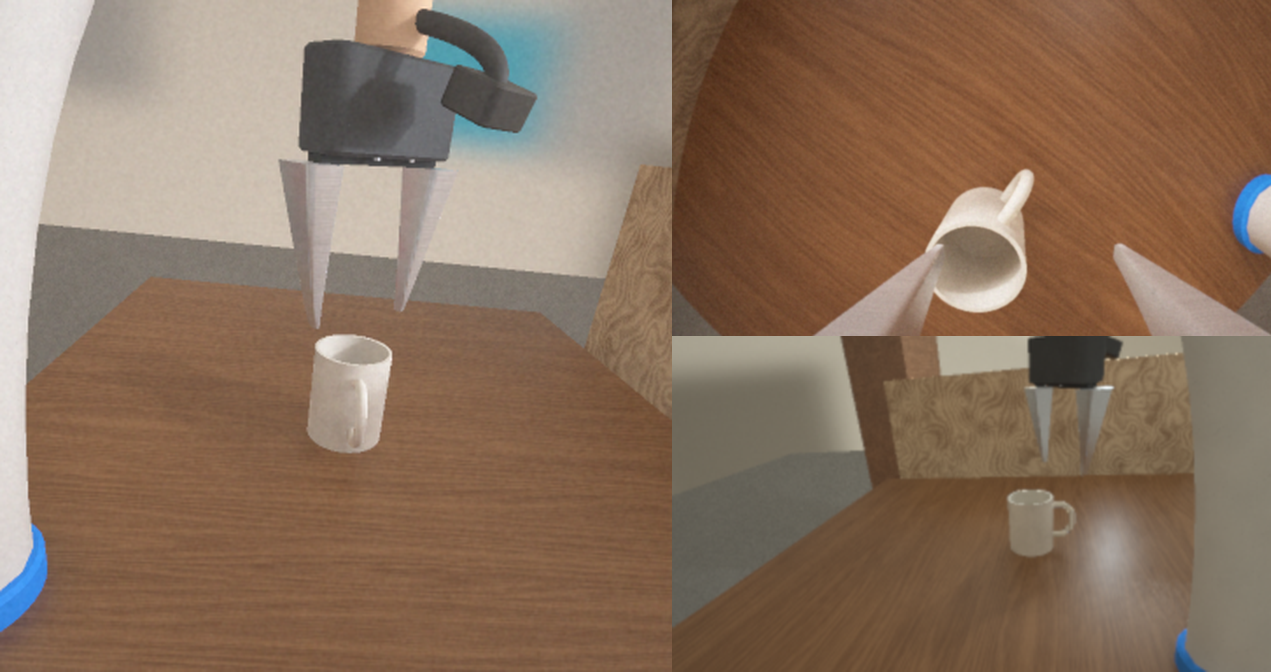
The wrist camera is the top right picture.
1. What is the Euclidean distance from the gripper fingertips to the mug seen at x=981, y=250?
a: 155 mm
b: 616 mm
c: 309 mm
a: 155 mm
